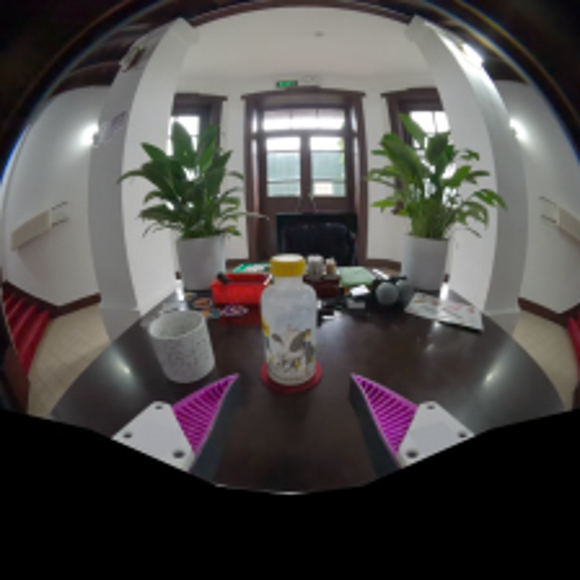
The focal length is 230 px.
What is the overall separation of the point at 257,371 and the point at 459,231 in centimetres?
150.6

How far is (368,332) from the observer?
1.335 ft

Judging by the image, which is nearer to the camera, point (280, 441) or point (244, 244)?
point (280, 441)

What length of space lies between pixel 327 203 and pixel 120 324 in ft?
10.776

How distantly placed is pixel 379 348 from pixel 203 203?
0.555 metres

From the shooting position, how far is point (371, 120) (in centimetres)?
253.9

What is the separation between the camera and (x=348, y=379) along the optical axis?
29.3 centimetres

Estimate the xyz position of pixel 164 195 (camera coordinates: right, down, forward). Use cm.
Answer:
(-37.0, -27.5, 54.7)

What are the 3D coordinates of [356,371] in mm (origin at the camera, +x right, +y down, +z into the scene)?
(96, 120, 307)

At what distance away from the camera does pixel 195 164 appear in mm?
532

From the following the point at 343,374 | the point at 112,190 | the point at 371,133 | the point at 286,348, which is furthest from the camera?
the point at 371,133

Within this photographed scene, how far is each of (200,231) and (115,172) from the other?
90.7cm

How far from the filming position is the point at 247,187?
314.9cm

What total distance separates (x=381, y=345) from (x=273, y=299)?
228mm

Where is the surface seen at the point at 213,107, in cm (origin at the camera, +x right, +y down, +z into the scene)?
(-124.3, -293.4, 257.6)

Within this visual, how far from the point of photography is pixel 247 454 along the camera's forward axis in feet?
0.604

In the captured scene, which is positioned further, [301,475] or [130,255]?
[130,255]

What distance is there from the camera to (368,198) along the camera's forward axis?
9.972 feet

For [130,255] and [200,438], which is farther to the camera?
[130,255]

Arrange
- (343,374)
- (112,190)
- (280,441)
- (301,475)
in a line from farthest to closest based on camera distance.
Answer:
(112,190)
(343,374)
(280,441)
(301,475)

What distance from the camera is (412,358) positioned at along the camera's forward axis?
0.319 meters

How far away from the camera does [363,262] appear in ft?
11.168

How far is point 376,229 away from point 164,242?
9.506 ft
